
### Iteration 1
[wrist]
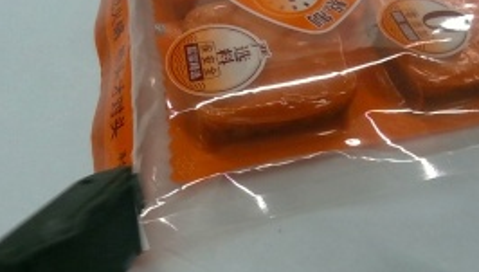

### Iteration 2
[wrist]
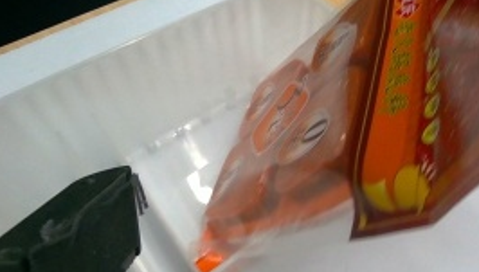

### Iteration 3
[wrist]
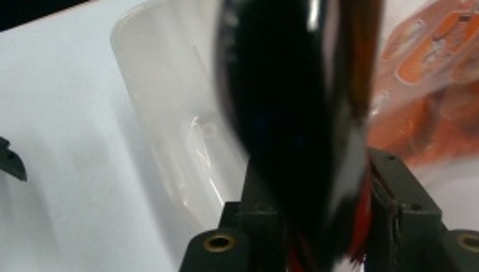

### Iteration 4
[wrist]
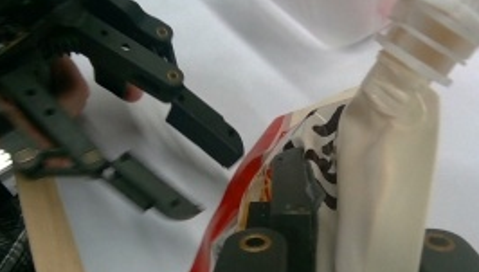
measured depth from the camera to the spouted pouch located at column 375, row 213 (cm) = 6
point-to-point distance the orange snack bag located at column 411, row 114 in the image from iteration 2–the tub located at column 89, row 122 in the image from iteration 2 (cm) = 22
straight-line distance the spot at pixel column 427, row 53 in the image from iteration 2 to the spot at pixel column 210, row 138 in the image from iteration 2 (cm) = 21
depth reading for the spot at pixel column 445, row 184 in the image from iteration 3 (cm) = 23
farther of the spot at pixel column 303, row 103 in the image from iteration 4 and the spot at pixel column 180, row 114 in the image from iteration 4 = spot at pixel column 303, row 103 in the image from iteration 4
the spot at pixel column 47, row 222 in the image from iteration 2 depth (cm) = 7
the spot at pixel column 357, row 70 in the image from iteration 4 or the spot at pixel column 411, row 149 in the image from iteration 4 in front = spot at pixel column 411, row 149 in the image from iteration 4
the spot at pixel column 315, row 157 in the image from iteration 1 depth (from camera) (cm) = 14
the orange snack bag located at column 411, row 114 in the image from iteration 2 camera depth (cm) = 14
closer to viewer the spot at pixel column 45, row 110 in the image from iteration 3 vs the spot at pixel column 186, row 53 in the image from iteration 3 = spot at pixel column 186, row 53 in the image from iteration 3
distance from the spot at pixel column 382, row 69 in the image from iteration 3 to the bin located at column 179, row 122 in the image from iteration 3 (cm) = 15
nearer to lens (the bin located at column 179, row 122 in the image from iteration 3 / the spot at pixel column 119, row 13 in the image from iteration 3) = bin located at column 179, row 122 in the image from iteration 3
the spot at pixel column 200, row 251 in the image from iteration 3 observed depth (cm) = 7
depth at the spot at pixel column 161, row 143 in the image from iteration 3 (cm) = 28
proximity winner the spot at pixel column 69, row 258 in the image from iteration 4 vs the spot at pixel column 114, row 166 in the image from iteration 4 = spot at pixel column 114, row 166 in the image from iteration 4
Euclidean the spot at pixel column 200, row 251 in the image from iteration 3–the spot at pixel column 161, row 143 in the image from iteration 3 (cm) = 22
